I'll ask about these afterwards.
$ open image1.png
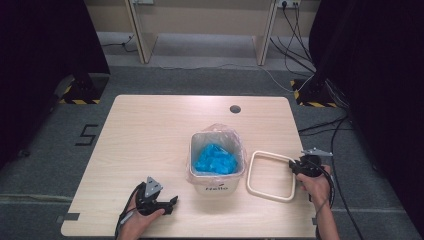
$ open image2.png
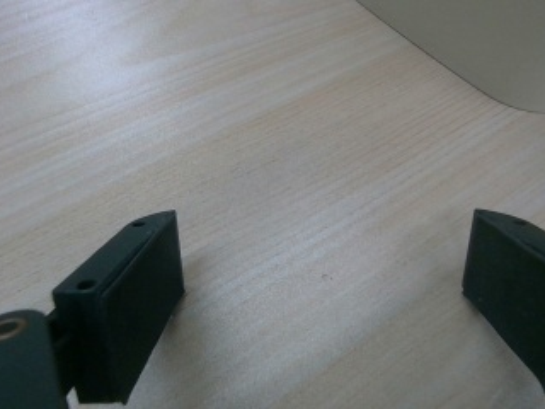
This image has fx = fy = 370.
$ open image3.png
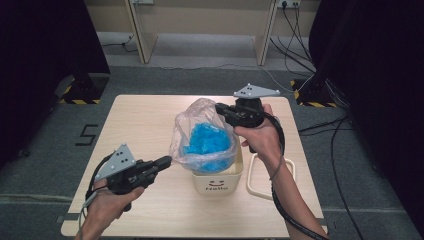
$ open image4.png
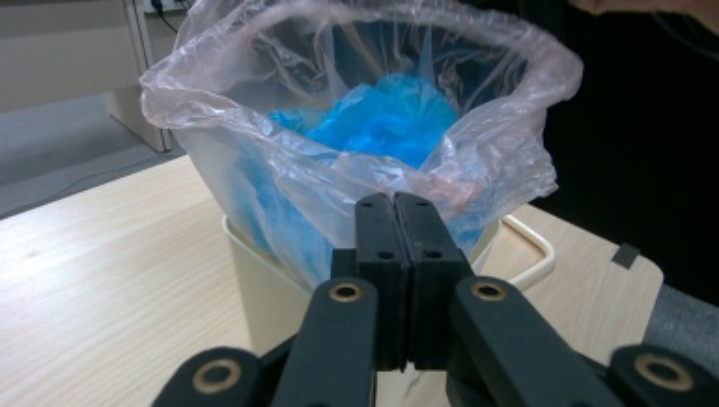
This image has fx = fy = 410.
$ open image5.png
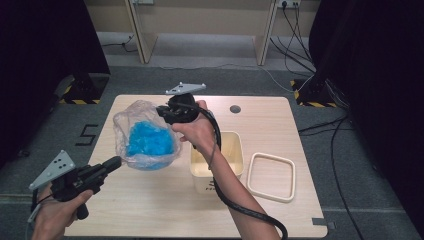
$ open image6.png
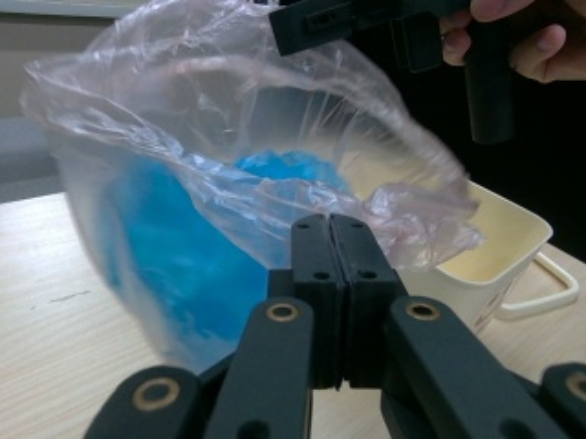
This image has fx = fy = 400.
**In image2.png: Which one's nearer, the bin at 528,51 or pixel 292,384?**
pixel 292,384

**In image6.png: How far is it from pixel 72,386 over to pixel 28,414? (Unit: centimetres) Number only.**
3.2

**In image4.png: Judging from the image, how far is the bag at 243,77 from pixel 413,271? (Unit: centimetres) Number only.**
18.1

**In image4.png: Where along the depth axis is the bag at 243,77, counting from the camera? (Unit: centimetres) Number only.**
22.2

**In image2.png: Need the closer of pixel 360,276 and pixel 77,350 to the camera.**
pixel 77,350

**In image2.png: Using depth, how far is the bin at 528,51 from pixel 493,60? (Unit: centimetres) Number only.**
1.2

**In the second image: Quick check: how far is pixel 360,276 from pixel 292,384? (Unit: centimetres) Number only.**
3.3

